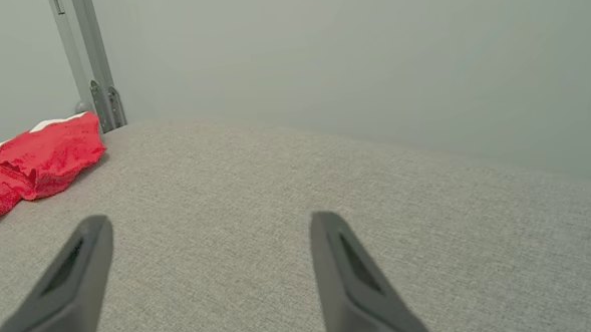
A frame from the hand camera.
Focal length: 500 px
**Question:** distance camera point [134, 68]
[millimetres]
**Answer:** About 1064 millimetres

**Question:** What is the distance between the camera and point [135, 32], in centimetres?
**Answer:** About 101.2 centimetres

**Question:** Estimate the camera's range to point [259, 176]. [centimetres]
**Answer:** About 41.6 centimetres

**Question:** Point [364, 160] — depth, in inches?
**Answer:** About 17.3 inches

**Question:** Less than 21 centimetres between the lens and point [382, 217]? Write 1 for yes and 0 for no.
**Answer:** 0

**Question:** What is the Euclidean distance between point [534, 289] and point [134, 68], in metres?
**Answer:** About 0.956 metres

